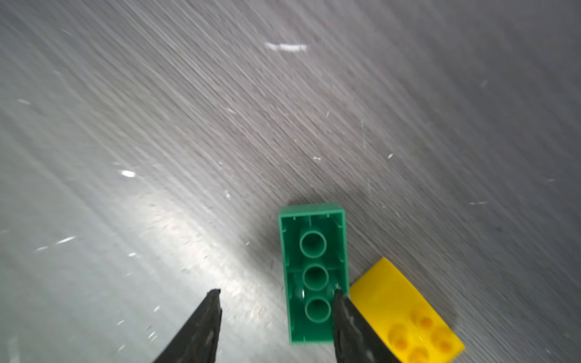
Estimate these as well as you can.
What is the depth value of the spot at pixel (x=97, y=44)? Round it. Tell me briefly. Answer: Looks like 12 centimeters.
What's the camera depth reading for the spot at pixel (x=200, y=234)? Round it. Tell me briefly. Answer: The spot at pixel (x=200, y=234) sits about 12 centimeters away.
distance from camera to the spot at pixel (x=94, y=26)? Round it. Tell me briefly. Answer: Roughly 12 centimeters.
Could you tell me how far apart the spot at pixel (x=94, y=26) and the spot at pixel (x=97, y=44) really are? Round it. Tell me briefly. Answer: 1 centimeter or so.
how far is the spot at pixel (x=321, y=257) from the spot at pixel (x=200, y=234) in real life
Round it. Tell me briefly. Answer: Best guess: 7 centimeters.
